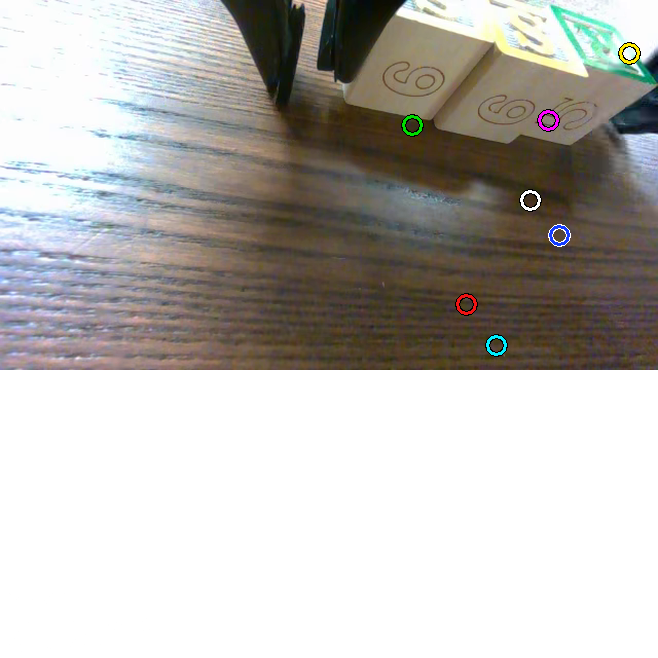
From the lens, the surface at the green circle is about 10.5 cm away.
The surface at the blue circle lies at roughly 10.2 cm from the camera.
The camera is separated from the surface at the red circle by 8.1 cm.
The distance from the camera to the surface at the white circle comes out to 10.5 cm.
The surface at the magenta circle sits 10.7 cm from the camera.
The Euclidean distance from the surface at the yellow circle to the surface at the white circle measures 5.6 cm.
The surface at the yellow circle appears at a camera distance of 10.5 cm.
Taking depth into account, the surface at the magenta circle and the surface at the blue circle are 3.7 cm apart.
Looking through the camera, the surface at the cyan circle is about 7.8 cm away.
